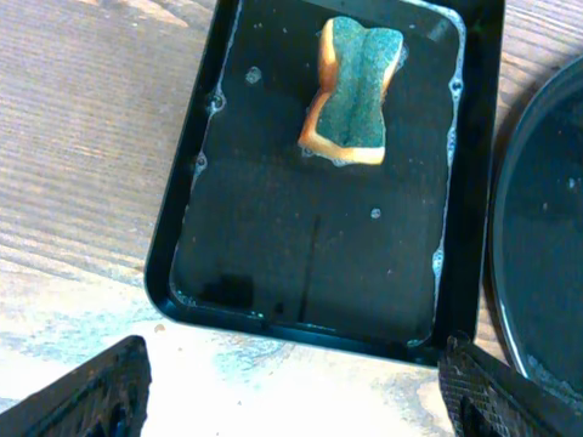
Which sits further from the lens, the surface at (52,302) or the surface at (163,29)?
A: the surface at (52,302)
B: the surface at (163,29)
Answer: B
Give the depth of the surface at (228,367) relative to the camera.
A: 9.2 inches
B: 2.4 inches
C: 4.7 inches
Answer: A
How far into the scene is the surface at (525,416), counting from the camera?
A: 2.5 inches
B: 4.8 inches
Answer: A
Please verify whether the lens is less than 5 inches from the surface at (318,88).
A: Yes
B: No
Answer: B
